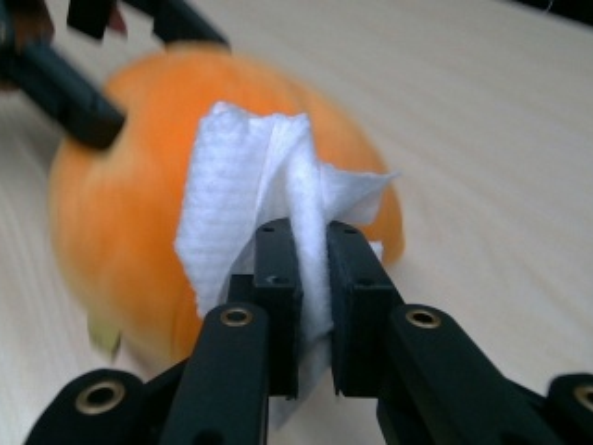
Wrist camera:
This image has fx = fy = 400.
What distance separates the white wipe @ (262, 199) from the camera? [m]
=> approximately 0.101 m
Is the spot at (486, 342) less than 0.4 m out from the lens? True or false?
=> true
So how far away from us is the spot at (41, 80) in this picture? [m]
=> approximately 0.127 m
